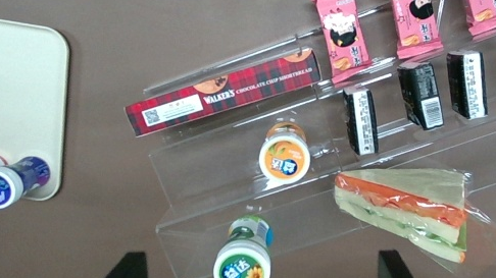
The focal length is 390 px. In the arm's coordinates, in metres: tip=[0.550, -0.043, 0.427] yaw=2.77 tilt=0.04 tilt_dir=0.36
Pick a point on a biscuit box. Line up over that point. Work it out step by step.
Biscuit box: at (292, 72)
Going straight down, the gripper lands at: (295, 111)
Offset right in the picture ≈ 0.001 m
Offset up in the picture ≈ 0.059 m
Picture right, in the arm's axes = (cos(yaw), sin(yaw)) = (cos(2.77), sin(2.77)) = (-0.932, 0.363)
Picture up, in the arm's axes = (-sin(yaw), cos(yaw)) = (-0.363, -0.932)
Move = offset right × picture right + offset up × picture up = 0.001 × (-0.932, 0.363) + 0.059 × (-0.363, -0.932) = (-0.022, -0.055) m
Target = tip + move = (0.550, -0.043) + (-0.022, -0.055) = (0.528, -0.098) m
Length of the move = √((-0.022)² + (-0.055)²) = 0.059 m
Already lined up (within 0.02 m)? 0.059 ≥ 0.02, so no
